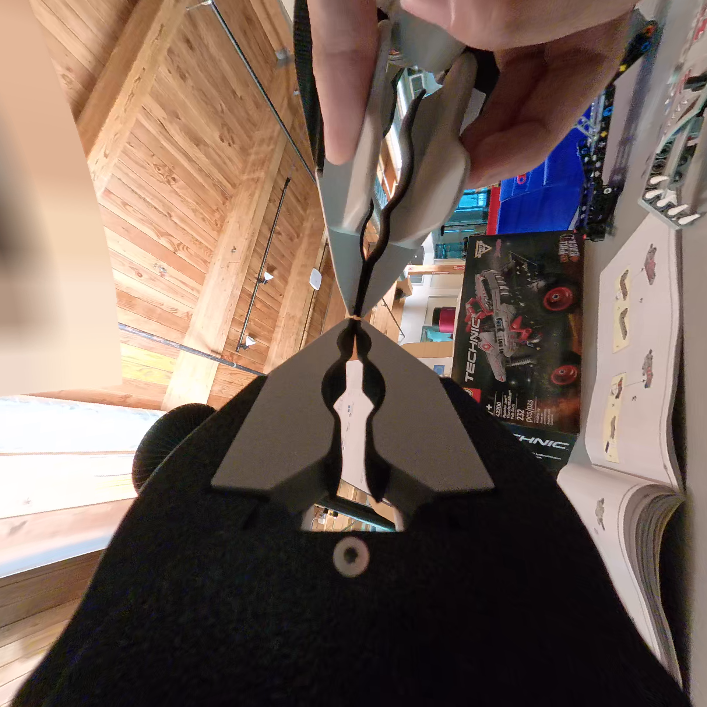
- the dark Lego box at 524,344 observed depth (metres): 0.367
- the open instruction booklet at 642,344 observed depth (metres): 0.212
- the spot at pixel 424,350 observed depth (metres): 0.590
- the spot at pixel 156,116 observed depth (metres): 2.416
- the spot at pixel 456,102 observed depth (metres): 0.105
- the part-built model at 677,164 observed depth (metres): 0.166
- camera depth of the spot at pixel 344,141 (metres): 0.106
- the spot at pixel 421,441 depth (metres): 0.076
